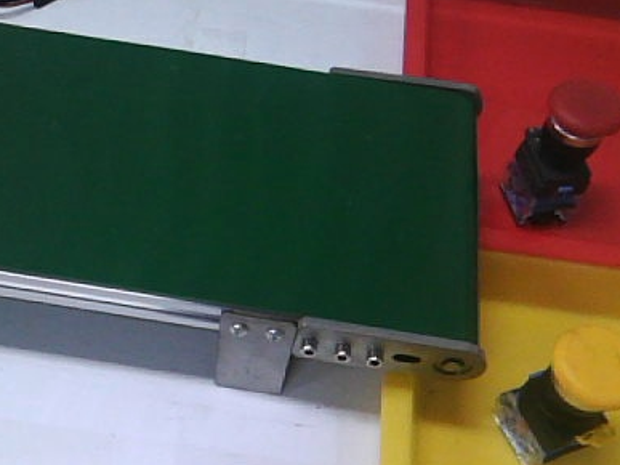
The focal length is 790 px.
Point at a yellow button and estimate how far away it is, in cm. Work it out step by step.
Position in the image: (599, 371)
Edge pixels: (599, 327), (599, 411)
Apparent size = 411 − 327 = 84 px
Physical size ≈ 3.6 cm
Distance = focal length × physical size / apparent size = 790 × 3.6 / 84 = 33.9 cm
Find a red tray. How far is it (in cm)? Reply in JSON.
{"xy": [511, 26], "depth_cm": 53.9}
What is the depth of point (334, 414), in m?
0.39
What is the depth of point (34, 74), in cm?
39.8
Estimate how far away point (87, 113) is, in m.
0.39
